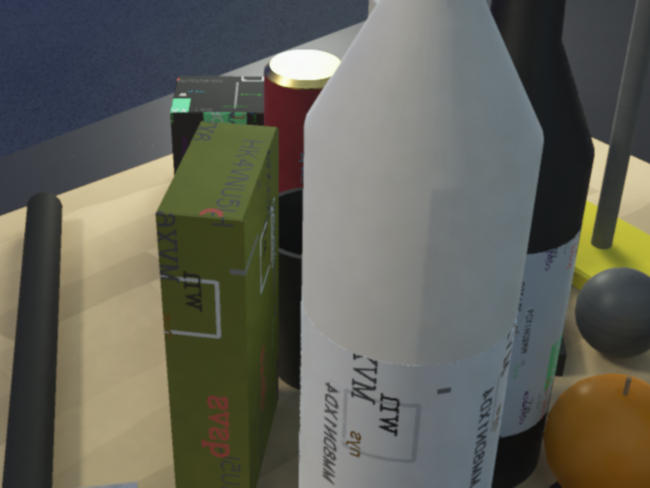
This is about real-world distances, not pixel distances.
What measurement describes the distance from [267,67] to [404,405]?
1.061 ft

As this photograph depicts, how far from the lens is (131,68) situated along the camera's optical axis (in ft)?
8.938

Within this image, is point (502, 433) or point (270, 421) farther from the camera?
point (270, 421)

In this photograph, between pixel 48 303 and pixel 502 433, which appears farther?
pixel 48 303

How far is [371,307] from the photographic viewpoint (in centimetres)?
39.6

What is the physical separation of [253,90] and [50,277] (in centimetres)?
20.7

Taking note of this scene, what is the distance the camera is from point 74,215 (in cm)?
77.8

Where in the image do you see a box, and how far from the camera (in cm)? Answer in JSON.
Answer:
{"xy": [221, 303], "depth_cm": 47.7}

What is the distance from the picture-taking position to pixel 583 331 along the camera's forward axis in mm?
645

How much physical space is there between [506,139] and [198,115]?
0.411 m

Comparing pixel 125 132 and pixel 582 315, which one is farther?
pixel 125 132

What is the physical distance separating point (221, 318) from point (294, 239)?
156mm

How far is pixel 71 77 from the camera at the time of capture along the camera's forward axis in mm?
2669

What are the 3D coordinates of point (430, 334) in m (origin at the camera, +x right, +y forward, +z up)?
(0.039, 0.399, -0.033)

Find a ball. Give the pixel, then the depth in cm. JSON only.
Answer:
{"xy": [621, 312], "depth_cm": 62.5}

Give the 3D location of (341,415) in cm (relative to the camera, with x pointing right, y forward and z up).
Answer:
(0.7, 43.3, -6.9)

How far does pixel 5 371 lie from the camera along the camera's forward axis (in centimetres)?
63.4

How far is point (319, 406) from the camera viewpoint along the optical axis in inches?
17.42

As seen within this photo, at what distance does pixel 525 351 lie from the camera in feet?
1.683
